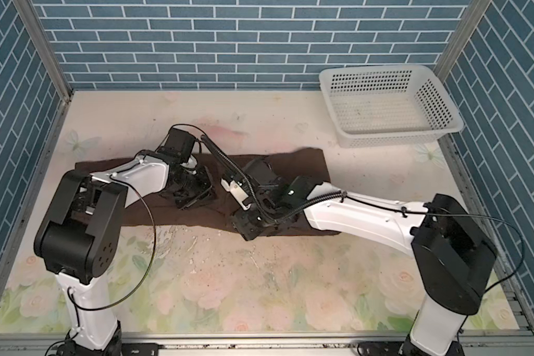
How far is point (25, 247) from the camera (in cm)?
90.9
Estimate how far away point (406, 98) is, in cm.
121.4
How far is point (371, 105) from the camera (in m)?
1.203
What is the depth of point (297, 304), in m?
0.828
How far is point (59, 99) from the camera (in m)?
1.262
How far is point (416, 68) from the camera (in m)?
1.175
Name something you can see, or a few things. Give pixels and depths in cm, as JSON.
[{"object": "white plastic perforated basket", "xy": [374, 106], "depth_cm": 120.0}]
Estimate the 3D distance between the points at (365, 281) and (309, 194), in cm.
37.9
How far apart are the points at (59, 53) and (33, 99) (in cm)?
16.3
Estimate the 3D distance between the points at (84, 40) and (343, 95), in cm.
80.2
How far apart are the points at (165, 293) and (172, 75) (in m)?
0.659
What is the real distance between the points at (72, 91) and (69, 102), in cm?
4.1
